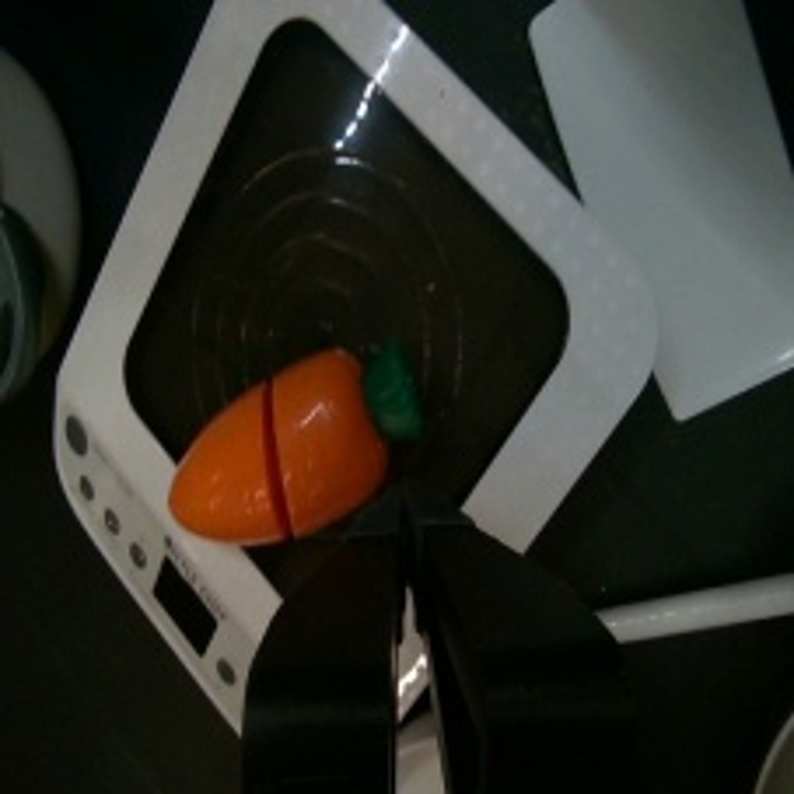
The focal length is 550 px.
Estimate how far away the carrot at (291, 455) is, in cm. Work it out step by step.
Physical span ≈ 8.0 cm
Opposite edges: (180, 519), (405, 391)
Apparent span = √((405 − 180)² + (519 − 391)²) = 259 px
Depth = focal length × physical span ÷ apparent span = 550 × 8.0 ÷ 259 = 17.0 cm
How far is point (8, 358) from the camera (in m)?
0.193
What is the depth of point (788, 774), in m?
0.164
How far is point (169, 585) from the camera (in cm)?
20.8
